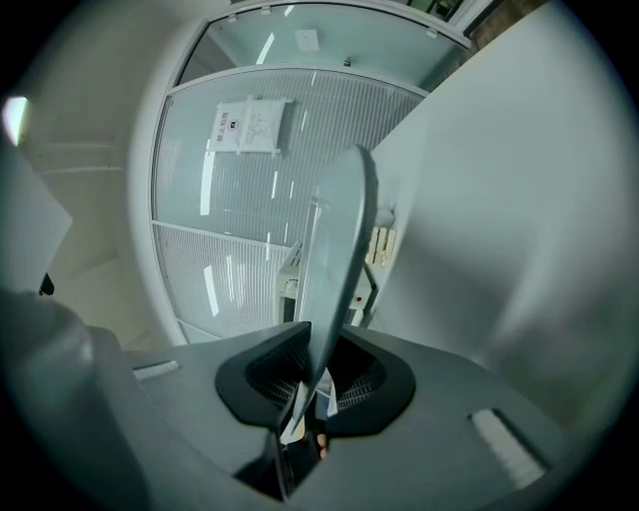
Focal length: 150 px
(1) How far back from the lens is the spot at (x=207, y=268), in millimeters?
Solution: 968
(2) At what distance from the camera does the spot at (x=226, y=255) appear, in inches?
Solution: 36.0
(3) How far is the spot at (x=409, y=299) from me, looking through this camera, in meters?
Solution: 0.231
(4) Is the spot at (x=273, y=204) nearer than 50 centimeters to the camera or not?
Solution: No
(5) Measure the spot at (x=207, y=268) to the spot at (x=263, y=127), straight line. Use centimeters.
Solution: 102.0
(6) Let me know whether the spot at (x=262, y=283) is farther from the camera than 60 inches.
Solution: No
